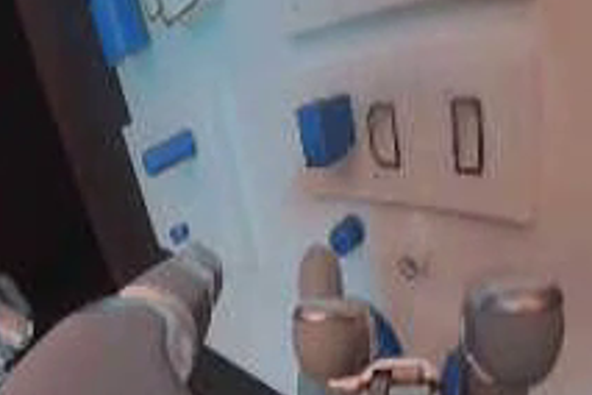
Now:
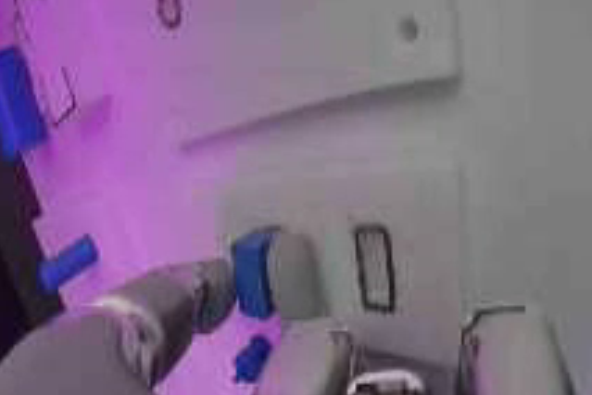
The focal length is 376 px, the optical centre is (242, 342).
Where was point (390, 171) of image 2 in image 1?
[482, 54]
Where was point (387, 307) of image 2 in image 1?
[476, 169]
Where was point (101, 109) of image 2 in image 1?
[215, 9]
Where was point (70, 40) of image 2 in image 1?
out of view
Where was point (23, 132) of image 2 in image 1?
[129, 32]
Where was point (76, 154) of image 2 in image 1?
[183, 53]
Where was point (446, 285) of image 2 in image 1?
[525, 152]
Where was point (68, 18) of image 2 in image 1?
out of view
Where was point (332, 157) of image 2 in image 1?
[433, 45]
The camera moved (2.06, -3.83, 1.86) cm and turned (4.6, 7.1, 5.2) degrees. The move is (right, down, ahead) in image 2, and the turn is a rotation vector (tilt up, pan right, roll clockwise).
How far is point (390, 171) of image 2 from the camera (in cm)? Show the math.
Match in image 1: (482, 54)
Lens distortion: too large to triangulate
Estimated depth ≈ 9.4 cm
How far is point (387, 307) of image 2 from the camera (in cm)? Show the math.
Match in image 1: (476, 169)
Lens distortion: too large to triangulate
Estimated depth ≈ 11.3 cm
